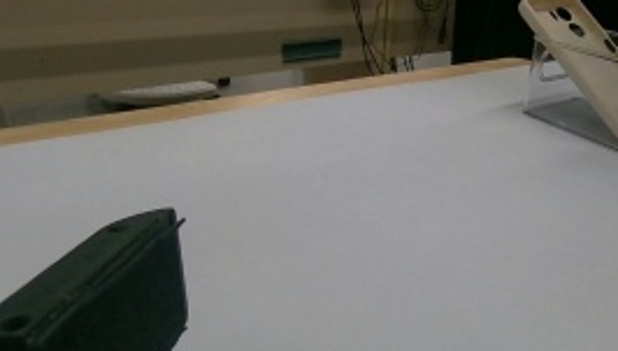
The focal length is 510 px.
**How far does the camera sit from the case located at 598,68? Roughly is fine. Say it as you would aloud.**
Forty-three centimetres

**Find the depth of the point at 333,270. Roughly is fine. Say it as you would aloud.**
Twenty-six centimetres

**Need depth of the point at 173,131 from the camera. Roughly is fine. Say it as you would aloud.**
Forty-three centimetres

